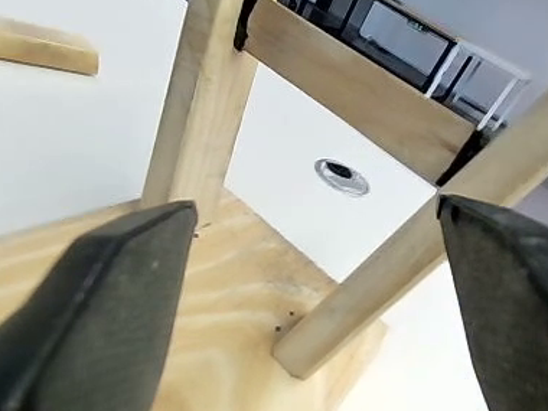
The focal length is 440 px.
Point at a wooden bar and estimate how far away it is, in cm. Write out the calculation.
Location: (418, 131)
Edges: (335, 113), (368, 59)
Span in the image = sqrt((368 - 335)^2 + (113 - 59)^2) = 63 px
Actual span ≈ 2.4 cm
Distance from the camera = focal length * actual span / span in the image = 440 * 2.4 / 63 = 16.8 cm
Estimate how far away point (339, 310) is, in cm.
17.7
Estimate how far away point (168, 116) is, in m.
0.193
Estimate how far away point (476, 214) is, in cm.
8.4
